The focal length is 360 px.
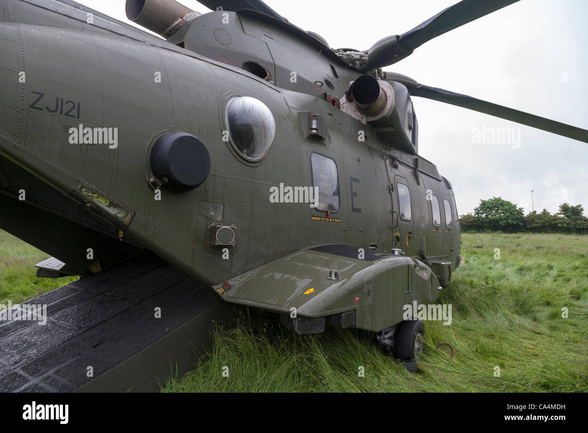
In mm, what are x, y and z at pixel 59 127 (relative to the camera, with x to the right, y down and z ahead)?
(-1589, -600, 2469)

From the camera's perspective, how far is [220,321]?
3469 millimetres

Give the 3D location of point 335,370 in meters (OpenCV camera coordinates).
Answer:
(0.39, 1.45, 3.42)

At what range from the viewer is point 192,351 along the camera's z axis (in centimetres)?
322

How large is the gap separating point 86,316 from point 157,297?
68 centimetres

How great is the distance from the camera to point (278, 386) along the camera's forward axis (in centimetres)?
306

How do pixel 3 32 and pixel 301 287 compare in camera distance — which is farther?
pixel 301 287

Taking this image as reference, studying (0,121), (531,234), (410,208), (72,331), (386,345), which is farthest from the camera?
(531,234)

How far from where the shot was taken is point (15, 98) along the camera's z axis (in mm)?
2287

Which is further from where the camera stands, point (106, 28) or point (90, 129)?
point (106, 28)

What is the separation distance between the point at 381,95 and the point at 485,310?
14.1 feet

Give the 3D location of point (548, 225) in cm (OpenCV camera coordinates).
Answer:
(3167, 115, 4519)

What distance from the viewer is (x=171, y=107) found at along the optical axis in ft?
10.1

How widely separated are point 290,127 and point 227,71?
0.89m

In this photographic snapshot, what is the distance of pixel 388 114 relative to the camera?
5.60 m

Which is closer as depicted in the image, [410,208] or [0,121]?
[0,121]

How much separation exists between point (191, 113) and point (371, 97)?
3214 millimetres

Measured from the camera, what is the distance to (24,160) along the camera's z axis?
2322mm

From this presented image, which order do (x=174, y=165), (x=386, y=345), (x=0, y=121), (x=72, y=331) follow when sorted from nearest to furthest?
(x=0, y=121) → (x=174, y=165) → (x=72, y=331) → (x=386, y=345)

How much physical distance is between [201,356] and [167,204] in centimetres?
140

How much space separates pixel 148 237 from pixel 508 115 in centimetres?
642

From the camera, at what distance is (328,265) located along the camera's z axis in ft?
11.7

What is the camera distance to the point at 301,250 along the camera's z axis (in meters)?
4.04
